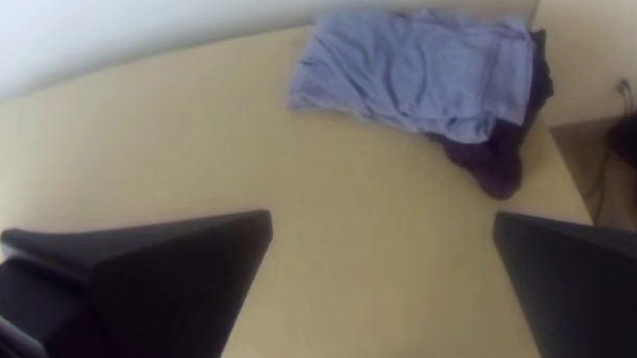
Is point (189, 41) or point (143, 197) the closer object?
point (143, 197)

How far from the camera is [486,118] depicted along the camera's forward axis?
340mm

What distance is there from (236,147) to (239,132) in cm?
2.5

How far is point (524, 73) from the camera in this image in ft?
1.089

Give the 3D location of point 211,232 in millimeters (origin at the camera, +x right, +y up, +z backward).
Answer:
(-25, -13, -81)

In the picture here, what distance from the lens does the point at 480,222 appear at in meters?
0.360

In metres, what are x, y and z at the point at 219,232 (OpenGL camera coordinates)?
(-0.024, -0.013, -0.085)

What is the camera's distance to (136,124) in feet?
1.651

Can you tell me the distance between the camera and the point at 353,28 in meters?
0.446

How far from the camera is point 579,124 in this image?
122.6 cm

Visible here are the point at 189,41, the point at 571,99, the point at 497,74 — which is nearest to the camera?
the point at 497,74

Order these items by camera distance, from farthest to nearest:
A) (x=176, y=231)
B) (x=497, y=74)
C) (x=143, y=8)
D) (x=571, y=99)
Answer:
(x=571, y=99) > (x=143, y=8) > (x=497, y=74) > (x=176, y=231)

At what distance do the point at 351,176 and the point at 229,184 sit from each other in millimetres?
146

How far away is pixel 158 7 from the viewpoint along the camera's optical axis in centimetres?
68.6

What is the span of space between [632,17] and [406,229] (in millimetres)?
1070

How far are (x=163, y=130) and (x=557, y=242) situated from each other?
0.510 metres

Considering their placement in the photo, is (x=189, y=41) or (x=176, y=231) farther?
(x=189, y=41)

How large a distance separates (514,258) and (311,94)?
0.390 meters

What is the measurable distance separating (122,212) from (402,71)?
40.3cm

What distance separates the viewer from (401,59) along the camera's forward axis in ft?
1.376

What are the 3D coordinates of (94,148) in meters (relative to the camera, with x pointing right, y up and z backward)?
(-0.357, 0.033, -0.492)

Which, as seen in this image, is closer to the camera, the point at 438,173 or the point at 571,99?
the point at 438,173

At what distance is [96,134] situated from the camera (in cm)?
50.8
